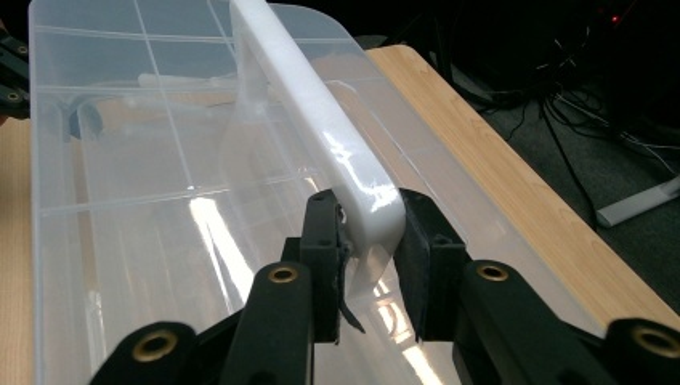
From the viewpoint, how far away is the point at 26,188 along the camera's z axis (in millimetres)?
346

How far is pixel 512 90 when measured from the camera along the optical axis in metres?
1.515

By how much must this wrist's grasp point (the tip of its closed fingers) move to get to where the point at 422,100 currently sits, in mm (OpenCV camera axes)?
(112, -140, 392)

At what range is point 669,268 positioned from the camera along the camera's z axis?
45.73 inches

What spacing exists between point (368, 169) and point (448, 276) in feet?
0.115

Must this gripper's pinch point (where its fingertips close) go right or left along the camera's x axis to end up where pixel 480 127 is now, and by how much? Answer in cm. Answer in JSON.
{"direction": "right", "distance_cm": 18.6}

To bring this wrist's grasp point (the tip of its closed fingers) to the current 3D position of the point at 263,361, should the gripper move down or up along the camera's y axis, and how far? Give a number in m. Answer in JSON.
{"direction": "down", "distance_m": 0.017}

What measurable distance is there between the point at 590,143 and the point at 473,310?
70.99 inches

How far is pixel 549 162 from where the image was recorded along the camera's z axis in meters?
1.406

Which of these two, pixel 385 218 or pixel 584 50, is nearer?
pixel 385 218

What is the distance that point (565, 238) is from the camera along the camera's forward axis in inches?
15.21

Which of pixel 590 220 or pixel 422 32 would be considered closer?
pixel 590 220

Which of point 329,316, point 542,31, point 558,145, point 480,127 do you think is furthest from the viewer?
point 558,145

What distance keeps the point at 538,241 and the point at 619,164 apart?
1435 millimetres

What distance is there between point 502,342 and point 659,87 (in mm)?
1804

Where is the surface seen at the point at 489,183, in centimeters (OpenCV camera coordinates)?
(18.3, -1.1, 42.2)

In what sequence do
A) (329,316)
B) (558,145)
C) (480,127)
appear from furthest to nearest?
1. (558,145)
2. (480,127)
3. (329,316)

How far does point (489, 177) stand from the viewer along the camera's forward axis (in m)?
0.428

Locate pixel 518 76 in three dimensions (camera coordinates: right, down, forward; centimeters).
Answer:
(76.2, -49.4, 147.1)

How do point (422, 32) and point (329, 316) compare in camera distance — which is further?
point (422, 32)

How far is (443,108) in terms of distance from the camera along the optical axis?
49.9 centimetres

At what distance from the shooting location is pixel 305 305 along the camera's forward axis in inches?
2.39

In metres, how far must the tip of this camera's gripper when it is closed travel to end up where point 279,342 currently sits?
0.064

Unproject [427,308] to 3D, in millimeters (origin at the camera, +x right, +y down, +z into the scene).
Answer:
(19, 26, 77)

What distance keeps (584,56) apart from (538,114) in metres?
0.371

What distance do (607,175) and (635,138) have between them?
32.2 cm

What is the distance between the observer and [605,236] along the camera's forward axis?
1.214 meters
